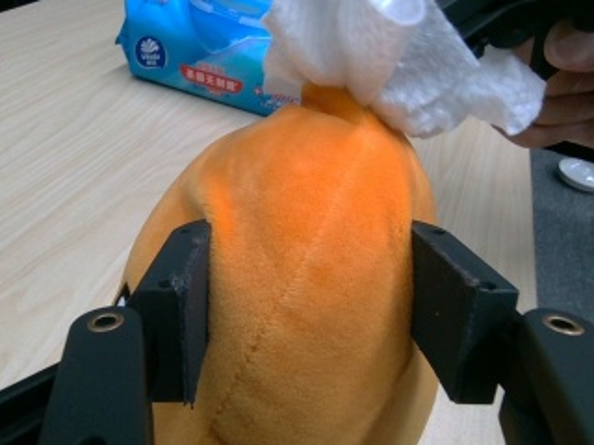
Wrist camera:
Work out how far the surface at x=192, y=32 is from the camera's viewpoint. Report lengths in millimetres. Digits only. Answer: 327
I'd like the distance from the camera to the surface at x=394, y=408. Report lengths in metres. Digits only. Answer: 0.092
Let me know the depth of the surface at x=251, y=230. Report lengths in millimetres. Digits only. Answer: 90
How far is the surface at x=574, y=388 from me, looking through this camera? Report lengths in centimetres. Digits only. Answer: 5.5
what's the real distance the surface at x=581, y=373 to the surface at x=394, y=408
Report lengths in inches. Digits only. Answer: 1.7
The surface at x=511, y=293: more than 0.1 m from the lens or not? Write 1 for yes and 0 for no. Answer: 0
